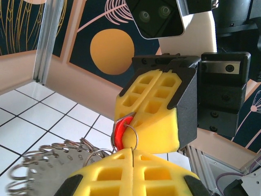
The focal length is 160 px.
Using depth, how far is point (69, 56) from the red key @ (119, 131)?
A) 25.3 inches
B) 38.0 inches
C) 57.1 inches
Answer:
A
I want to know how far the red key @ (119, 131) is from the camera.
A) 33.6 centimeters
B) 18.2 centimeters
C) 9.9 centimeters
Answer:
C
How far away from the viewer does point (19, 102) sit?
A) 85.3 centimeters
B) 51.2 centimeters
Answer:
B
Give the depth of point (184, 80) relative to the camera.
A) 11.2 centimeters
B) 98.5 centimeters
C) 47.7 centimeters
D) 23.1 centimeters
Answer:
A
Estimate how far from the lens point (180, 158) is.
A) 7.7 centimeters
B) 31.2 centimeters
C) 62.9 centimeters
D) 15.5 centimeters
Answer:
C
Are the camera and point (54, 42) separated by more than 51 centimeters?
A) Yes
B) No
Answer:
A
